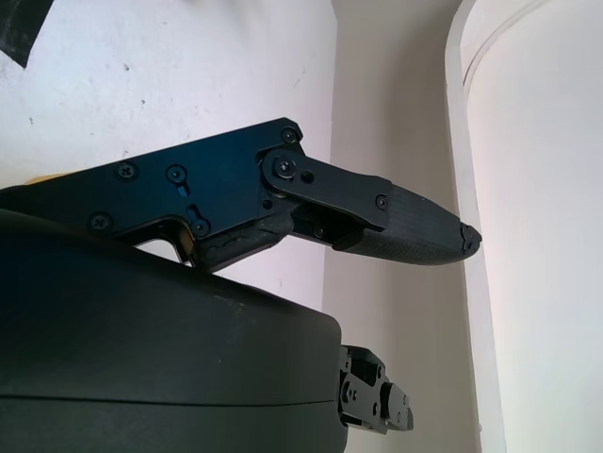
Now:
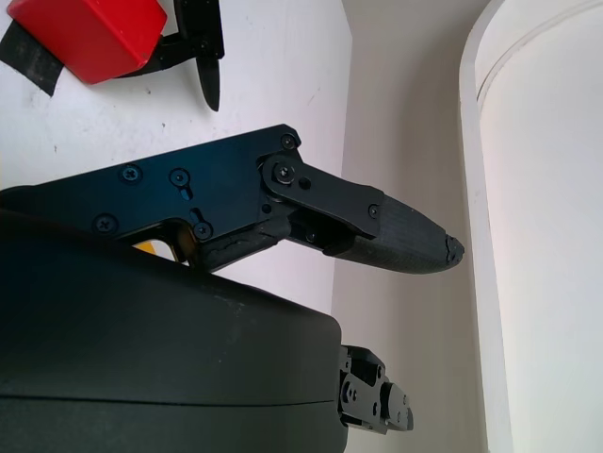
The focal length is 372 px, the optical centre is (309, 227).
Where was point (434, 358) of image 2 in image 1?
[424, 337]
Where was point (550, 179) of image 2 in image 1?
[536, 160]
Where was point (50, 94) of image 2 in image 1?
[23, 66]
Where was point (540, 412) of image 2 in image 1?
[527, 387]
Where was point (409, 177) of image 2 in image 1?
[397, 162]
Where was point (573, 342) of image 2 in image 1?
[558, 318]
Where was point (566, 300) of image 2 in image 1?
[552, 278]
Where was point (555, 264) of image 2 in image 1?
[541, 243]
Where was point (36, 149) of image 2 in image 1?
[10, 120]
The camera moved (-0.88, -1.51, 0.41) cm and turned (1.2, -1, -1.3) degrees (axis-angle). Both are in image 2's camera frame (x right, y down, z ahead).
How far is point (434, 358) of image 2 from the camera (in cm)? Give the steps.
Same point in image 1: (424, 337)
Lens distortion: small
Corrected for the turn = (424, 337) rotated by (-1.2, 1, 1.3) degrees = (429, 349)
Parallax in y = 349 - 358 = -9 px, too small to triangulate
Estimated depth ≈ 67.2 cm
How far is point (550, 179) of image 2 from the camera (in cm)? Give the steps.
Same point in image 1: (536, 160)
Lens distortion: small
Corrected for the turn = (536, 160) rotated by (-1.2, 1, 1.3) degrees = (546, 173)
Parallax in y = 173 - 179 = -6 px, too small to triangulate
Estimated depth ≈ 84.4 cm
